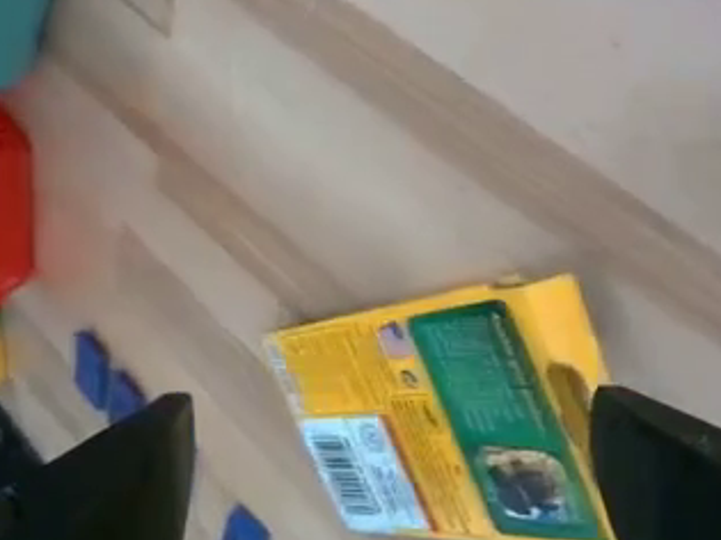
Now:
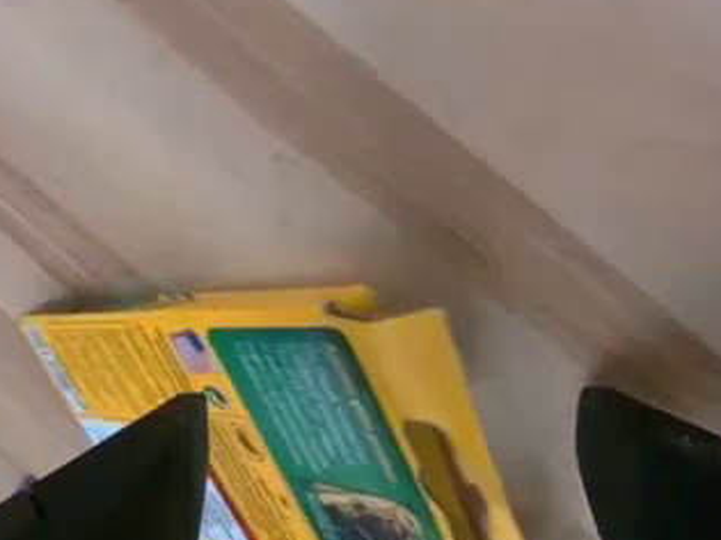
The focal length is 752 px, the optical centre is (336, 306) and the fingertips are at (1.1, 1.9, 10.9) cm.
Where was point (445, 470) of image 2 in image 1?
[578, 409]
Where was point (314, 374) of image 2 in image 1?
[483, 342]
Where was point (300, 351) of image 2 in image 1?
[473, 324]
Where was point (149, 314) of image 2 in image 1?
[364, 315]
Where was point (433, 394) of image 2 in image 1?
[567, 340]
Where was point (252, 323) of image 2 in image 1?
[439, 307]
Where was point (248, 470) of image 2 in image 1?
[430, 444]
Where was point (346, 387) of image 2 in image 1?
[506, 350]
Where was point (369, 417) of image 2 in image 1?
[523, 373]
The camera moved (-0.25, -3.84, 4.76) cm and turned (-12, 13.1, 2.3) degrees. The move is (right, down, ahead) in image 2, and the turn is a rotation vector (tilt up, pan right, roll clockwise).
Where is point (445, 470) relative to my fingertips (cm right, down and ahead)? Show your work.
Same point in image 1: (578, 409)
Lens distortion: small
Without the rotation = (578, 409) rotated by (12, -13.1, -2.3) degrees = (398, 243)
Disparity in y = 243 - 470 = -227 px
Pixels from centre = 243 - 306 = -63 px
Depth = (focal length × move down - pixels from centre × move ahead) / disparity = (752 × (-3.84) - (-63) × 4.76) / (-227) = (-2887.68 - (-299.88)) / (-227) = -2587.8 / (-227) = 11.4 cm
Right of the camera = (x - centre x) × depth / focal length = (445 - 336) × 11.4 / 752 = 1.7 cm
Down from the camera = (y - centre y) × depth / focal length = (470 - 306) × 11.4 / 752 = 2.5 cm
From the fingertips = (right, down, depth) - fingertips = (1.7, 2.5, 11.4) - (1.1, 1.9, 10.9) = (0.6, 0.6, 0.5) cm
Between the fingers? yes
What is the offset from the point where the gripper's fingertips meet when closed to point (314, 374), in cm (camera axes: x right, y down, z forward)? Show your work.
Same point in image 1: (483, 342)
Lens distortion: small
Without the rotation = (483, 342) rotated by (12, -13.1, -2.3) degrees = (308, 181)
Disparity in y = 181 - 374 = -193 px
Pixels from centre = 181 - 306 = -125 px
Depth = (focal length × move down - pixels from centre × move ahead) / disparity = (752 × (-3.84) - (-125) × 4.76) / (-193) = (-2887.68 - (-595)) / (-193) = -2292.68 / (-193) = 11.9 cm
Right of the camera = (x - centre x) × depth / focal length = (314 - 336) × 11.9 / 752 = -0.3 cm
Down from the camera = (y - centre y) × depth / focal length = (374 - 306) × 11.9 / 752 = 1.1 cm
From the fingertips = (right, down, depth) - fingertips = (-0.3, 1.1, 11.9) - (1.1, 1.9, 10.9) = (-1.4, -0.8, 1.0) cm
Between the fingers? maybe
